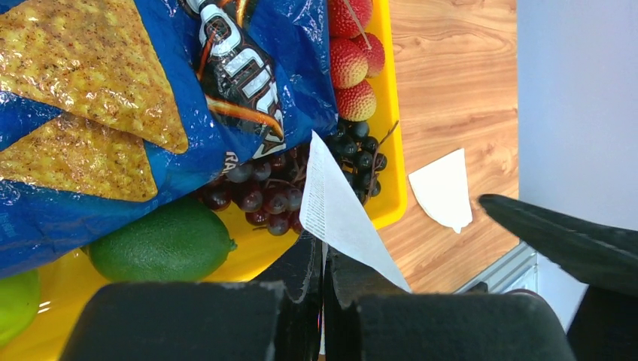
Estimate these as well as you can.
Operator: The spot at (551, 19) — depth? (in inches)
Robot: 21.8in.
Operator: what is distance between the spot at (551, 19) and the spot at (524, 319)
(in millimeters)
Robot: 706mm.
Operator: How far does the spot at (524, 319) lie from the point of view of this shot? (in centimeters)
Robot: 3.1cm.
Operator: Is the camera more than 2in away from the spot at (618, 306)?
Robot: Yep.
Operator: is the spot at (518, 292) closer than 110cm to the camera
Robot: Yep.
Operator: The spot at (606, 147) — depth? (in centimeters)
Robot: 54.0cm.
